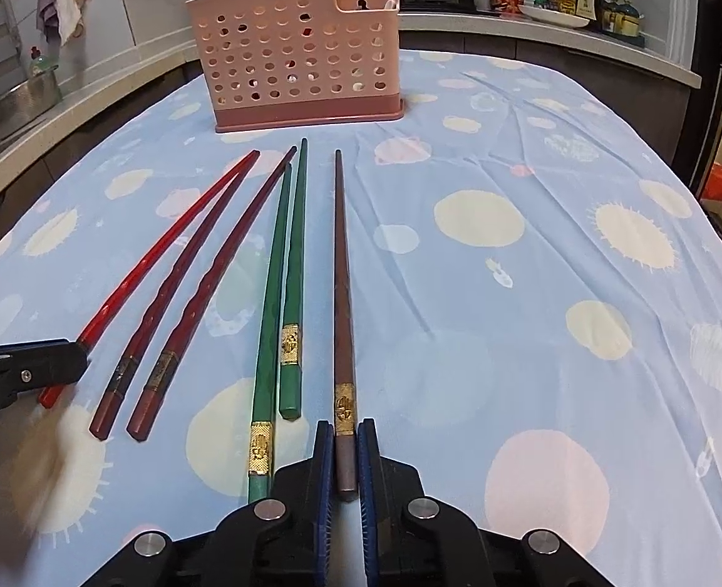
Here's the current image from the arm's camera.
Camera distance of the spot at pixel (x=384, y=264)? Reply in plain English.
Roughly 18.7cm from the viewpoint.

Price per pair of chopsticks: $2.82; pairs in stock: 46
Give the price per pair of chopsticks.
$2.82

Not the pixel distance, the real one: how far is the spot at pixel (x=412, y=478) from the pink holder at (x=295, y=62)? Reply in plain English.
roughly 33.4cm

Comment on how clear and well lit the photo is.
The photo is evenly lit and mostly clear, with slight softness in places.

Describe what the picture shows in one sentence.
A black gripper is positioned around a brown chopstick on a table with a blue patterned cloth, beside red, dark red and green chopsticks, with a pink perforated basket behind them.

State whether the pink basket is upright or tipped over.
Upright

